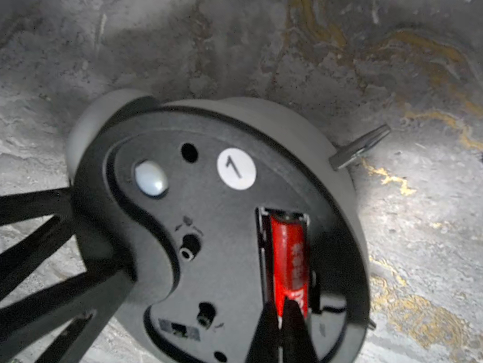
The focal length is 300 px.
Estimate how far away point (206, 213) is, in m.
0.10
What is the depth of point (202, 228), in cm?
10.5
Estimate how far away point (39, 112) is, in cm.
18.4
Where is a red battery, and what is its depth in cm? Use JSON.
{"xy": [286, 227], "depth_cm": 9.2}
